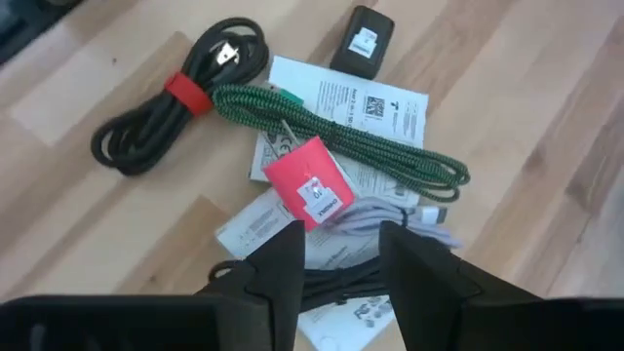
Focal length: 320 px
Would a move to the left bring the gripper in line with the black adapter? no
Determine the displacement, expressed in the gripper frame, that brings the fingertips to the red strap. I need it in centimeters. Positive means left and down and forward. [8.7, -4.0, 9.5]
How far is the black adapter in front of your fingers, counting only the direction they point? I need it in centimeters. 12.5
